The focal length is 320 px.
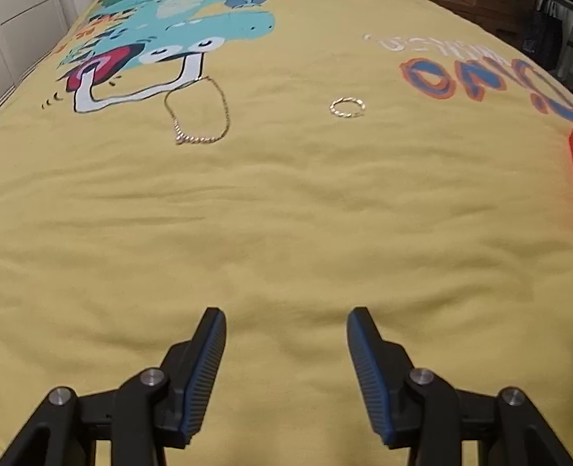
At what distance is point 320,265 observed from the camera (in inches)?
8.90

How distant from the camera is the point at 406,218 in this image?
24.6 cm

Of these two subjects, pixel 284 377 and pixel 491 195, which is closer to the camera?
pixel 284 377

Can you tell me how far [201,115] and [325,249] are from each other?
8.92 inches

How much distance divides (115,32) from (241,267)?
861mm

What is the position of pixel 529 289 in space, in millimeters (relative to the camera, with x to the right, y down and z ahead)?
(190, 45, 198)

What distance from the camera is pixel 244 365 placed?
0.622 feet

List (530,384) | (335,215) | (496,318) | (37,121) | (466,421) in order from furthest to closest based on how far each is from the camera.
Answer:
(37,121) > (335,215) > (496,318) > (530,384) > (466,421)

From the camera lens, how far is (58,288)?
0.227 m

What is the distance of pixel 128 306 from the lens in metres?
0.217

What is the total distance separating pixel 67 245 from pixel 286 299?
211 millimetres

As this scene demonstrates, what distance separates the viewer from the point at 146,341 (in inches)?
7.96

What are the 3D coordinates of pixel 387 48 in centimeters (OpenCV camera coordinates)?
(16.4, -29.9, 44.4)

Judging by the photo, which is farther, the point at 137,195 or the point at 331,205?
the point at 137,195

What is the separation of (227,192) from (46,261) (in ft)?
0.618

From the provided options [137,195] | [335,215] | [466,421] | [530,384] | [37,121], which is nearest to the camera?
[466,421]

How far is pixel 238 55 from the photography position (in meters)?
0.442

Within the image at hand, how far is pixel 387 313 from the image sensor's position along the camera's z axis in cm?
20.0

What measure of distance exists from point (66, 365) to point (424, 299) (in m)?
0.268

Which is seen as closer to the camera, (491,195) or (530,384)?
(530,384)

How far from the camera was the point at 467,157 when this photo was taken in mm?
284

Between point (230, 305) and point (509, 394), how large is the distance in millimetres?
178

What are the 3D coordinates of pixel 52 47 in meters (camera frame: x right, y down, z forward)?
(-1.267, -0.999, 1.186)
